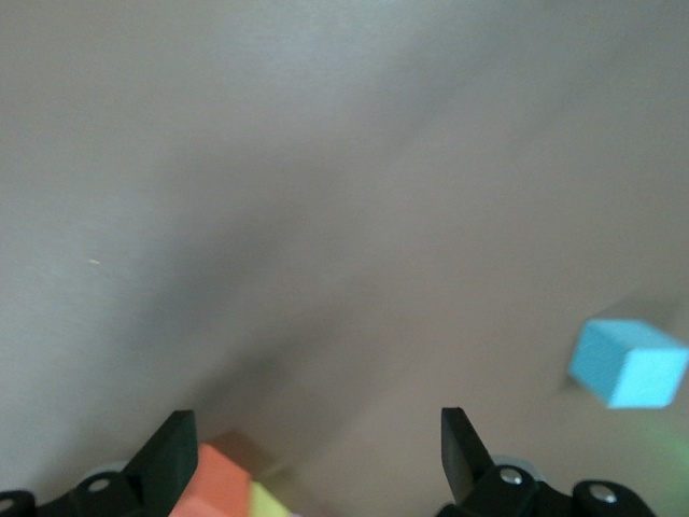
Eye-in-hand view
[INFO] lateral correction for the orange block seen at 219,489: Left
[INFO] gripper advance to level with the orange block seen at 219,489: 18 centimeters
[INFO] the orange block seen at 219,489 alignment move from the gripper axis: 10 centimeters to the left, 16 centimeters down
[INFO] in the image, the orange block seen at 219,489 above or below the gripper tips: Below
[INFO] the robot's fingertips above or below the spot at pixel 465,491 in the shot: Above
